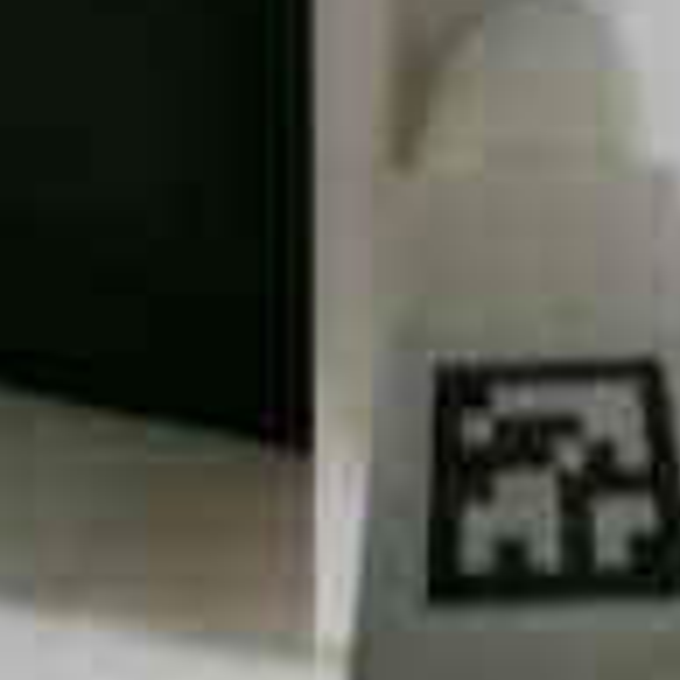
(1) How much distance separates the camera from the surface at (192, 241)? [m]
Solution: Depth: 0.165 m.
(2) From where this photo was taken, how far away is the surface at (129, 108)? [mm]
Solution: About 161 mm from the camera.
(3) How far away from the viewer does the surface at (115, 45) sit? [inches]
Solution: Close to 6.3 in.
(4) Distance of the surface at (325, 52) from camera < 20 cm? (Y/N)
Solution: Y
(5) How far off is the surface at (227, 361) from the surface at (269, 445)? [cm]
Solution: The distance is about 1.0 cm.
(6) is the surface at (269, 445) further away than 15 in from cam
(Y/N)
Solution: N
